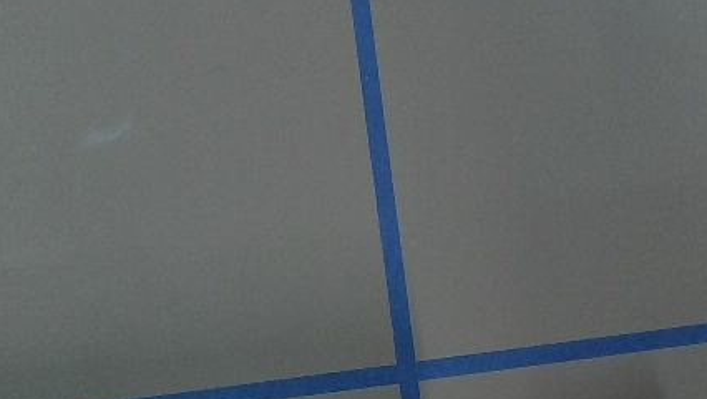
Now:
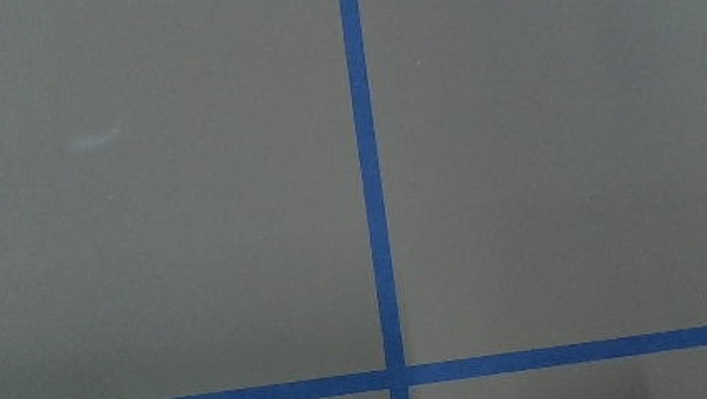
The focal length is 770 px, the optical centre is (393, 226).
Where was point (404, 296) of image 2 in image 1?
[414, 291]
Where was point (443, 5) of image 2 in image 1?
[454, 1]
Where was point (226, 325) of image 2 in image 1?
[237, 319]
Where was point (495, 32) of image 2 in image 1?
[506, 27]
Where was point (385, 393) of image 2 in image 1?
[395, 388]
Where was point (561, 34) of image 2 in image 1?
[572, 29]
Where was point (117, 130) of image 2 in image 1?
[128, 125]
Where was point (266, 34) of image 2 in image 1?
[277, 29]
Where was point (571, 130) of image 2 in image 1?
[582, 126]
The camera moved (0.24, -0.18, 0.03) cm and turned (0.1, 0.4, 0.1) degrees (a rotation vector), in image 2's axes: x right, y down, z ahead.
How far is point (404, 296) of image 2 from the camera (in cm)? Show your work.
In image 1: (414, 291)
Lens distortion: small
With the camera's turn undone = (414, 291) rotated by (-0.1, -0.4, -0.1) degrees = (409, 292)
Shift in x = 409 - 404 = 5 px, too small to triangulate
Depth ≈ 40.0 cm
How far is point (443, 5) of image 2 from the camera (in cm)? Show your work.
In image 1: (454, 1)
Lens distortion: small
With the camera's turn undone = (454, 1) rotated by (-0.1, -0.4, -0.1) degrees = (448, 2)
Shift in x = 448 - 443 = 5 px, too small to triangulate
Depth ≈ 41.5 cm
